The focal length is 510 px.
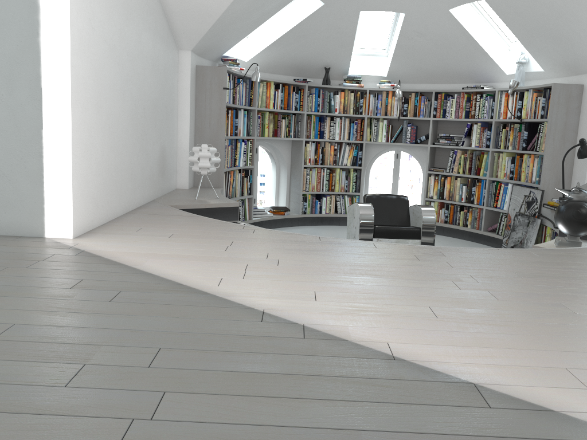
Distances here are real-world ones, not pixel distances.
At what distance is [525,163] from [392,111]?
204cm

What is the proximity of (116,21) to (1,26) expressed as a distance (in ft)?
2.78

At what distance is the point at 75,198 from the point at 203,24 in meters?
2.59

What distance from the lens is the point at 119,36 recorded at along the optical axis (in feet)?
11.8

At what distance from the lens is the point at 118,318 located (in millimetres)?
1820

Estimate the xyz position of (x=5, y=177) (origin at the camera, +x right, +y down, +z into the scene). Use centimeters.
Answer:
(-167, -16, 295)

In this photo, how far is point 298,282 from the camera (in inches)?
93.2

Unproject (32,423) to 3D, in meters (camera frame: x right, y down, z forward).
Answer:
(-0.60, 0.51, 1.17)

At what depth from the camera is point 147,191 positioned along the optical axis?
14.6 ft

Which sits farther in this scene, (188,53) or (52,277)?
(188,53)

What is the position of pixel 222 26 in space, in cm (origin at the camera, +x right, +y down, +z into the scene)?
(-72, -181, 514)

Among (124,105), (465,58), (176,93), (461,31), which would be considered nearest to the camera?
(124,105)

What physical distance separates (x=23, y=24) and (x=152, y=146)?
1826 mm

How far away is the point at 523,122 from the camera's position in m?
6.19

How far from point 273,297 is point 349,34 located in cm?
542

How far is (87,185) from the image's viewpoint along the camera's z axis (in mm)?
3179

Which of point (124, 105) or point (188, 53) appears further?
point (188, 53)

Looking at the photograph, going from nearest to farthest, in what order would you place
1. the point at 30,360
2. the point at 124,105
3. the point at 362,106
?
1. the point at 30,360
2. the point at 124,105
3. the point at 362,106

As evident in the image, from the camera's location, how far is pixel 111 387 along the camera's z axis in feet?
4.42

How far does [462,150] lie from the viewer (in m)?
7.20

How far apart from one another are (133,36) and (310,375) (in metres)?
3.29

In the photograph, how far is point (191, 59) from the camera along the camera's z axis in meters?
5.41

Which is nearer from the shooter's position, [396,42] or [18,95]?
[18,95]
